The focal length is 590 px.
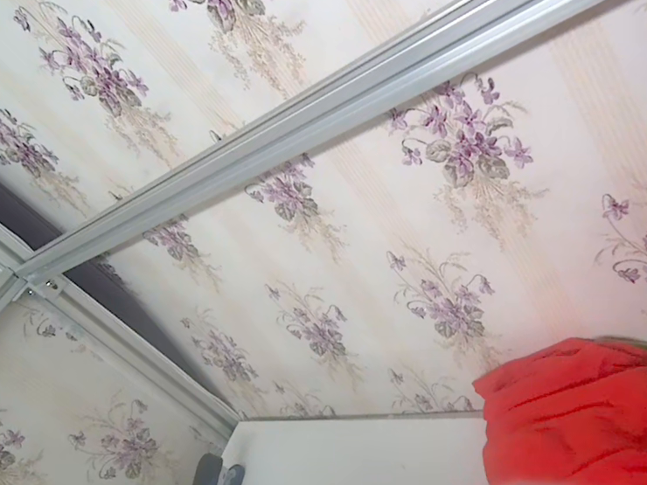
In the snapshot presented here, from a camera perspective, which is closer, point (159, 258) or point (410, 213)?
point (410, 213)

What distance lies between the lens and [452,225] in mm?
540

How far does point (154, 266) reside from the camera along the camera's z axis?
87.2 centimetres

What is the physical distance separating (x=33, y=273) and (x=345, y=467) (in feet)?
1.580

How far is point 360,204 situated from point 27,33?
0.371 meters

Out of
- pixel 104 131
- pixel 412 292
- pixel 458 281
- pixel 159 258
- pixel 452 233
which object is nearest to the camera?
pixel 452 233

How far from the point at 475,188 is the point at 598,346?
0.174m

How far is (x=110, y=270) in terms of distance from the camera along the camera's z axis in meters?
0.943

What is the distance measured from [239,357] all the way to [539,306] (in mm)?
505

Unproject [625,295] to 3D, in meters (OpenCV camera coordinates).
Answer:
(0.269, 0.045, 0.488)

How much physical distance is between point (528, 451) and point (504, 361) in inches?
6.54

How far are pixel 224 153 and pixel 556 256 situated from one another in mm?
296

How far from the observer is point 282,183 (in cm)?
62.1

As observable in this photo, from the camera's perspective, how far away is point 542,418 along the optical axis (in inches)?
19.18

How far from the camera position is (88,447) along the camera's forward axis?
900mm

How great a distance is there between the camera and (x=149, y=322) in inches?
39.21

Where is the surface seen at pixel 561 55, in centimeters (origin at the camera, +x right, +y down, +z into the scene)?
(16.5, -11.9, 38.6)

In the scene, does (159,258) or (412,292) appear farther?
(159,258)

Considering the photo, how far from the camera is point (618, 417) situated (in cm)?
41.4

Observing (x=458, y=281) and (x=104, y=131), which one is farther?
(x=104, y=131)

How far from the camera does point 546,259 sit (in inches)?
19.97

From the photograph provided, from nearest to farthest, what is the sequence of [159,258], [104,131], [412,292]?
[412,292] → [104,131] → [159,258]

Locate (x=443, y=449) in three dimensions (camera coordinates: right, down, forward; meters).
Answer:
(0.140, 0.220, 0.649)
